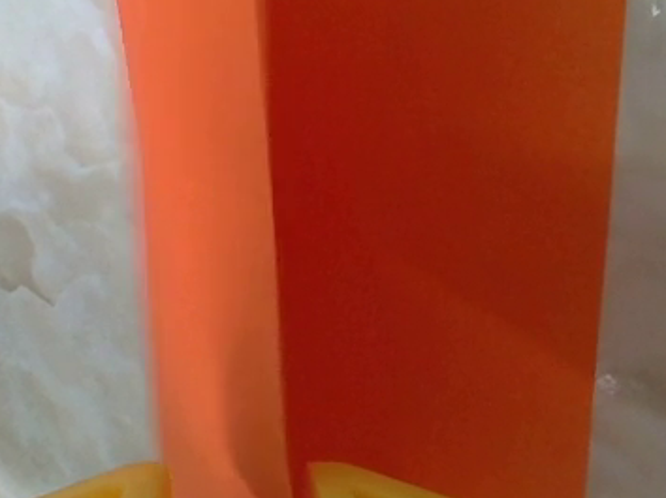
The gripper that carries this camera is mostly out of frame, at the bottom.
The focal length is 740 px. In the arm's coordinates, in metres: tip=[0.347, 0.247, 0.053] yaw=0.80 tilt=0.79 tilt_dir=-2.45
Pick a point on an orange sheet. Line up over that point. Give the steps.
Orange sheet: pixel (409, 15)
Going straight down, the gripper lands at: (419, 367)
Gap right in the image ≈ -0.006 m
Gap up in the image ≈ 0.055 m
Image right, in the arm's axes = (cos(yaw), sin(yaw)) = (cos(0.80), sin(0.80)) = (0.697, 0.717)
Image up, in the arm's axes = (-sin(yaw), cos(yaw)) = (-0.717, 0.697)
Move = gap right * image right + gap up * image up = -0.006 * (0.697, 0.717) + 0.055 * (-0.717, 0.697) = (-0.044, 0.034) m
New position = tip + move = (0.347, 0.247) + (-0.044, 0.034) = (0.303, 0.281) m
Distance to move = sqrt((-0.044)^2 + 0.034^2) = 0.056 m
Lined up before the move (within 0.02 m)? 0.056 >= 0.02, so no
